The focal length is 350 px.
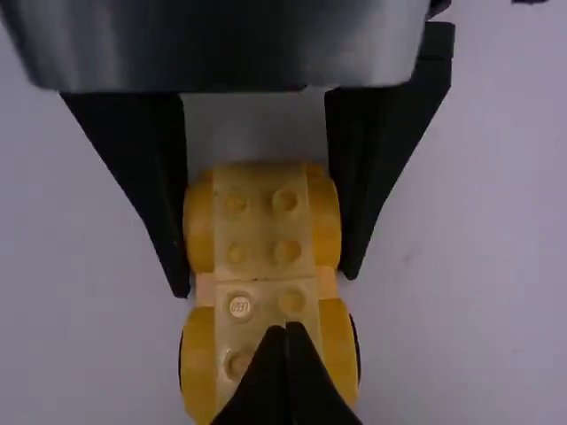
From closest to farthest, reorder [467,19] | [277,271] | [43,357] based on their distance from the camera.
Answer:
[277,271], [43,357], [467,19]

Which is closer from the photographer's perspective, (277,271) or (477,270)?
(277,271)

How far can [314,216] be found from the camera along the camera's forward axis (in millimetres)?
107

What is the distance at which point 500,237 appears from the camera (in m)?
0.149

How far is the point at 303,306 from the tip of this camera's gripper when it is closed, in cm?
1.2

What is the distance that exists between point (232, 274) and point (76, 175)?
0.332ft

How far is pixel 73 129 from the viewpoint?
0.162m

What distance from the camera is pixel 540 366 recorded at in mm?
135

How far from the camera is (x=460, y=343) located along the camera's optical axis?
5.41 inches

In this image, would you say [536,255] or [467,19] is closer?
[536,255]

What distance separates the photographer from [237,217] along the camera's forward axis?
105mm

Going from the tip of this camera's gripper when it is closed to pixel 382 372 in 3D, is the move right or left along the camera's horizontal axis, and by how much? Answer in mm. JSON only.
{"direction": "right", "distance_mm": 37}

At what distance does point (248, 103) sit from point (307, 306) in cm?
10.7

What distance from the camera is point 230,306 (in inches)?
3.98

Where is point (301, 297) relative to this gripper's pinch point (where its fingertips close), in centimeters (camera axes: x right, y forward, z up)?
(0.4, 0.7, 1.1)

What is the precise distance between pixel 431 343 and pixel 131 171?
12.6 centimetres

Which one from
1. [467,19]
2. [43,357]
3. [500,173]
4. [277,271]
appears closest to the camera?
[277,271]

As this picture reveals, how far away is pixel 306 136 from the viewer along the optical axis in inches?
6.38

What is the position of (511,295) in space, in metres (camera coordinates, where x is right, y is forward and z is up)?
(0.094, 0.143, -0.033)

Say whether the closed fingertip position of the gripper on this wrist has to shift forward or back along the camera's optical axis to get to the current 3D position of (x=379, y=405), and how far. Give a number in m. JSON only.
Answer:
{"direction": "forward", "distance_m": 0.036}

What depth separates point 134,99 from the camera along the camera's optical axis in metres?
0.084

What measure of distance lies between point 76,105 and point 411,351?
139 millimetres

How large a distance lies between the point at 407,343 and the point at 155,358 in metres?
0.100

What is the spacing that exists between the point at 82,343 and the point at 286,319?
9.1cm

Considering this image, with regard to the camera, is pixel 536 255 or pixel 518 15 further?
pixel 518 15

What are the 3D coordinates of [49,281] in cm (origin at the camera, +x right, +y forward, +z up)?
(-9.8, 14.3, -2.7)

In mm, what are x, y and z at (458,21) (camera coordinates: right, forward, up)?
(92, 181, 103)
